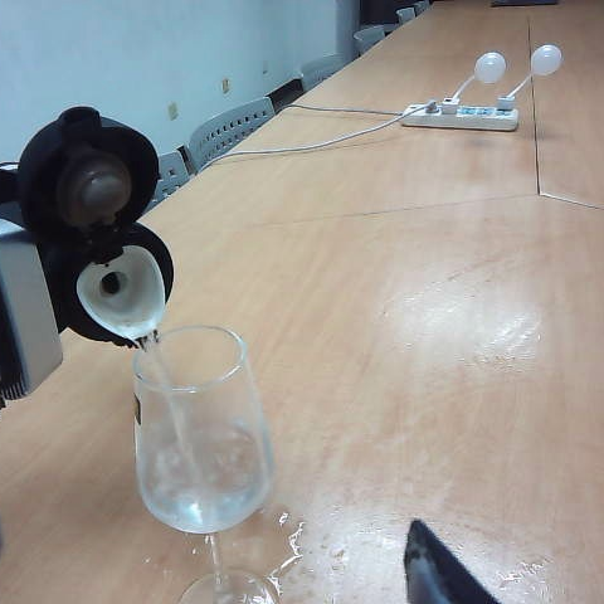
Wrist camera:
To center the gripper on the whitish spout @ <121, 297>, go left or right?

left

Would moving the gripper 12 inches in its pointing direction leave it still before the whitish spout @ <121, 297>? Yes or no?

no

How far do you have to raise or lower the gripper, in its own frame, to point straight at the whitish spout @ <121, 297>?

down: 2.6 inches

